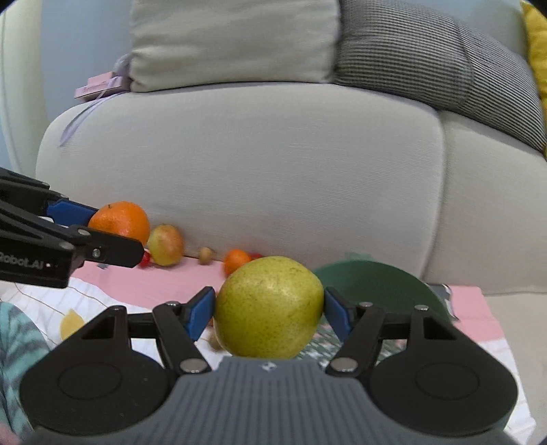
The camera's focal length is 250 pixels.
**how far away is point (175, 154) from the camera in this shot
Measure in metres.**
Roughly 0.381 metres from the viewpoint.

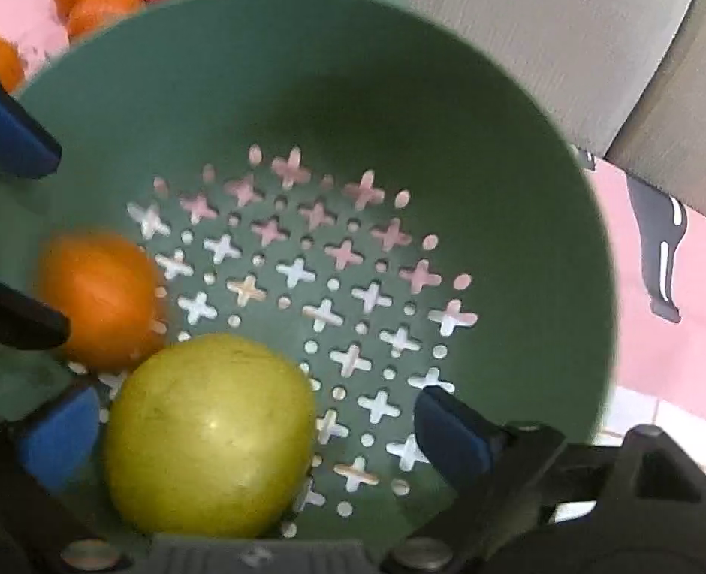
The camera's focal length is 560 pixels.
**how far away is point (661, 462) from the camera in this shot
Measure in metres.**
Roughly 0.079 metres from the viewpoint.

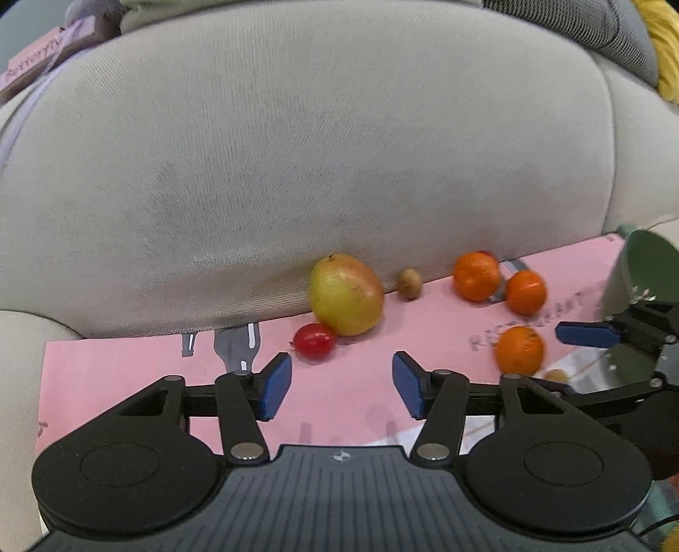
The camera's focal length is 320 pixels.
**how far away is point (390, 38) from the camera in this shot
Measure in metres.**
Roughly 0.205 metres from the viewpoint.

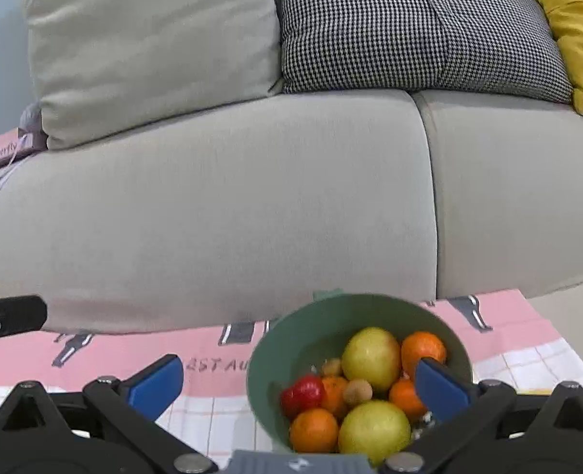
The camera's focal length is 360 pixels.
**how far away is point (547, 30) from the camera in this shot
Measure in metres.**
Roughly 0.438 metres from the viewpoint.

